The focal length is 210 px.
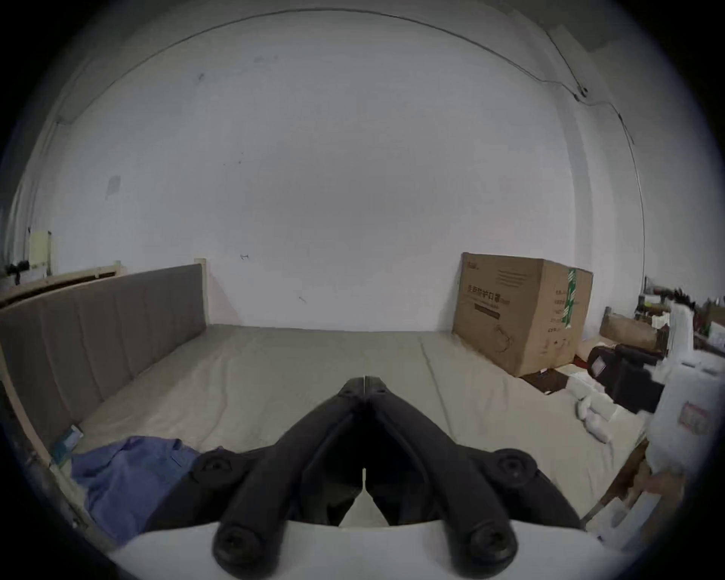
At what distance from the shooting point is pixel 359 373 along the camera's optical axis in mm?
742

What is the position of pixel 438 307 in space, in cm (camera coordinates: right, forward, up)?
(45.9, 124.5, -9.7)

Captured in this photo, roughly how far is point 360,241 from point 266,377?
790 mm

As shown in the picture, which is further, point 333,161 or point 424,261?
point 424,261

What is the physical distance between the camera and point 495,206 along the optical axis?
3.784ft

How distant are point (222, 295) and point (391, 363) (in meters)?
0.98

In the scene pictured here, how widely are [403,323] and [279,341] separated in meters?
0.69

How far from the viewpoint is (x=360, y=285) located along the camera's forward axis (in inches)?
45.46

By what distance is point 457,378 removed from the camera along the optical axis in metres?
0.72

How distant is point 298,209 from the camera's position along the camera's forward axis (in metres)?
1.04

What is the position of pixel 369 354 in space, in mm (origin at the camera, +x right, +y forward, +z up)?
(27, 899, -273)

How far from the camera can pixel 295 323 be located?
114.3cm

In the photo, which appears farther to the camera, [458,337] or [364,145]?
[458,337]

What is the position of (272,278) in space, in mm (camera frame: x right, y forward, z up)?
(-483, 1085, 69)

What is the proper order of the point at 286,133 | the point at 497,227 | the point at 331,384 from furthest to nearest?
the point at 497,227
the point at 286,133
the point at 331,384

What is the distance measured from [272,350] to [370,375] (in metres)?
0.43

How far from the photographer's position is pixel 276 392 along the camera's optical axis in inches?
22.65

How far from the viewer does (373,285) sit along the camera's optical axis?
1165mm

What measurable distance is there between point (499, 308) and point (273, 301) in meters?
1.15

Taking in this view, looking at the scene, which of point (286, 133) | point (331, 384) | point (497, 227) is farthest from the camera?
point (497, 227)

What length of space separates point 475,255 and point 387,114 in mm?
977
